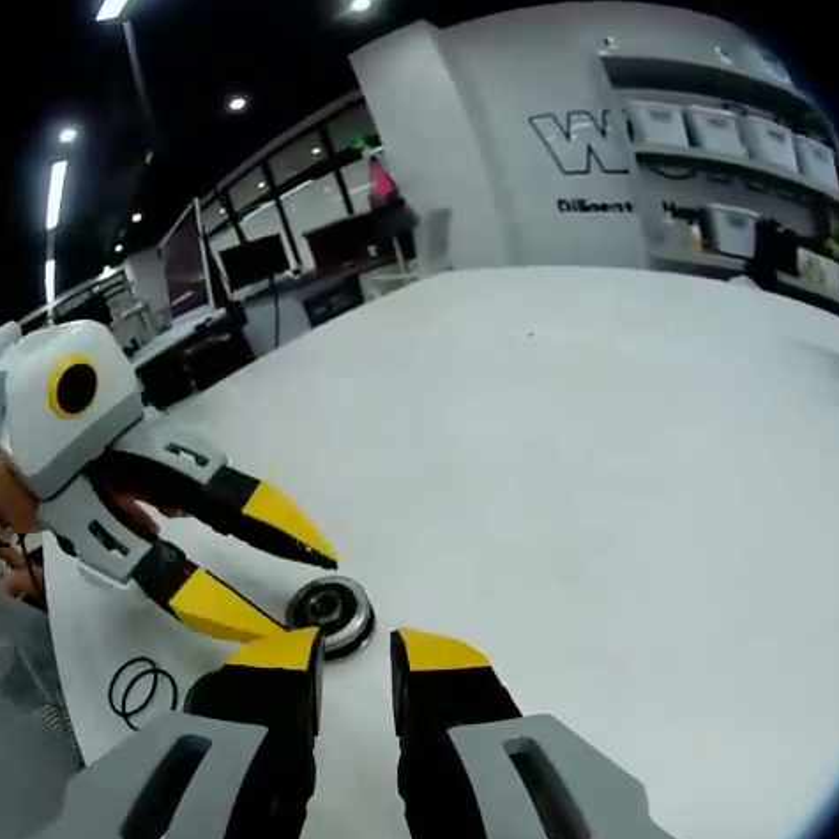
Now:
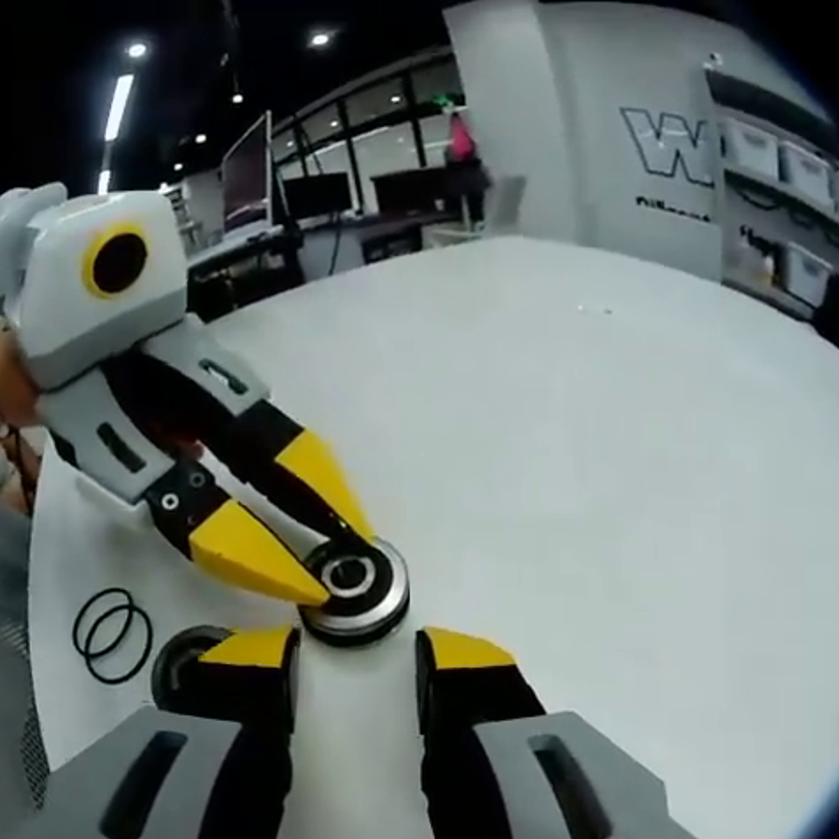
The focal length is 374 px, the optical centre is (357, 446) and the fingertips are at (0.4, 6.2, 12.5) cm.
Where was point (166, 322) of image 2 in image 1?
[129, 422]
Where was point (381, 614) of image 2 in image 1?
[349, 632]
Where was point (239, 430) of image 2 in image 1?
[209, 494]
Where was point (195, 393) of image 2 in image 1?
[167, 472]
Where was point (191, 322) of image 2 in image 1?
[151, 415]
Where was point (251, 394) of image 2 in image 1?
[213, 464]
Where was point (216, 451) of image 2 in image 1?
[197, 514]
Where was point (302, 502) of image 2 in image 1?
[273, 540]
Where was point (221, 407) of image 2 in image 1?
[191, 479]
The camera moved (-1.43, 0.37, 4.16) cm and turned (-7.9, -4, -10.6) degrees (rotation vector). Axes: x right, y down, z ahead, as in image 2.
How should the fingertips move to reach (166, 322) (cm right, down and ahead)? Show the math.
In image 1: (129, 422)
Lens distortion: too large to triangulate
Depth ≈ 14.1 cm
Right of the camera ≈ -8.3 cm
Down from the camera ≈ -5.4 cm
Offset = (right, down, depth) - fingertips = (-8.3, -5.4, 14.1) - (0.4, 6.2, 12.5) = (-8.7, -11.6, 1.6) cm
Is that point where the fingertips would close? no
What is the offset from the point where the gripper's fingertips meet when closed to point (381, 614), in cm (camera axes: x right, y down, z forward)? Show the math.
In image 1: (349, 632)
Lens distortion: too large to triangulate
Depth ≈ 11.6 cm
Right of the camera ≈ 0.8 cm
Down from the camera ≈ 5.7 cm
Offset = (right, down, depth) - fingertips = (0.8, 5.7, 11.6) - (0.4, 6.2, 12.5) = (0.4, -0.5, -0.9) cm
Is that point where the fingertips would close? yes
